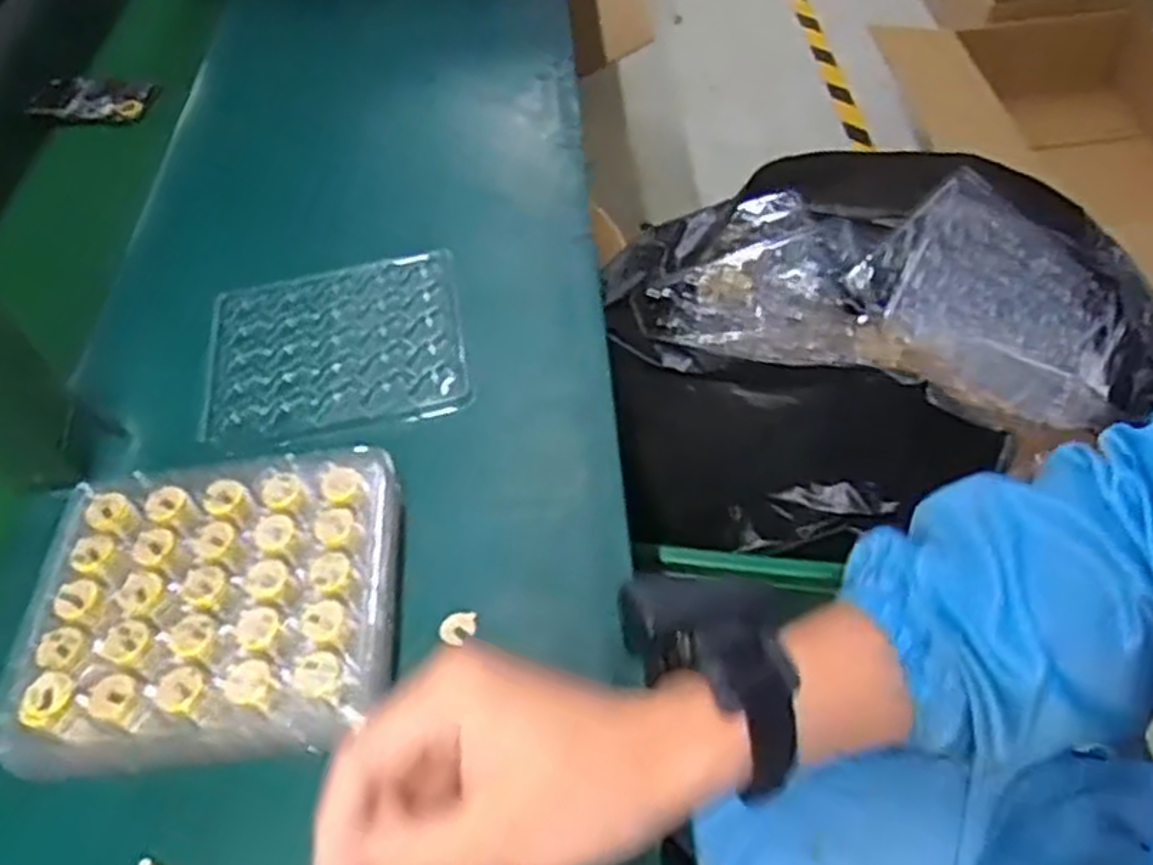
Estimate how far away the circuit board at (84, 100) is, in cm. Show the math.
Opposite edges: (30, 100), (154, 100)
True size ≈ 11.7 cm
Size in pixels = 154 - 30 = 124 px
Focal length ≈ 920 px
Distance = focal length * true size / size in pixels = 920 * 11.7 / 124 = 86.8 cm
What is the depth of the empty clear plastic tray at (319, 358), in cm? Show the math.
Opposite edges: (206, 376), (462, 331)
True size ≈ 17.5 cm
Size in pixels = sqrt((462 - 206)^2 + (376 - 331)^2) = 260 px
Distance = focal length * true size / size in pixels = 920 * 17.5 / 260 = 61.9 cm
